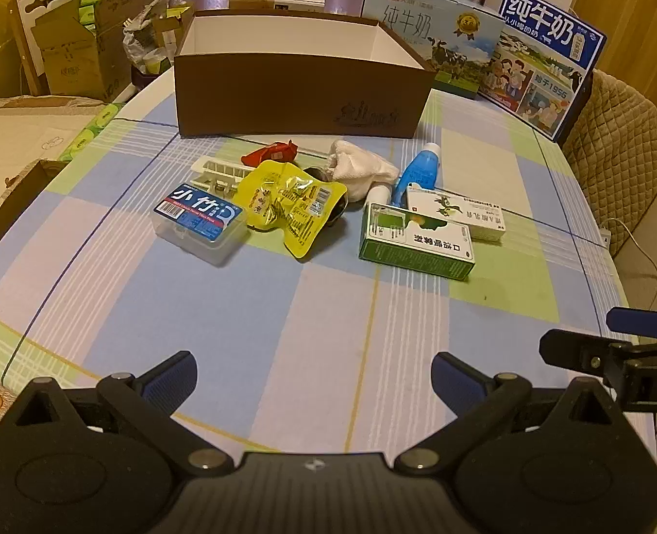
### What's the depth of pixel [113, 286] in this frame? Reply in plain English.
That's 29 cm.

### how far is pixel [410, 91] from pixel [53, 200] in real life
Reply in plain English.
About 49 cm.

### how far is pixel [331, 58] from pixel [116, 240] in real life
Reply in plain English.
I'd say 32 cm.

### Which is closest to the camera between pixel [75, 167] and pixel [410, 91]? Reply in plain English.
Pretty sure it's pixel [75, 167].

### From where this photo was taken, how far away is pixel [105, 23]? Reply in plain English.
83 cm or so.

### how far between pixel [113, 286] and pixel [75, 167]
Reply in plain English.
Straight line: 22 cm.

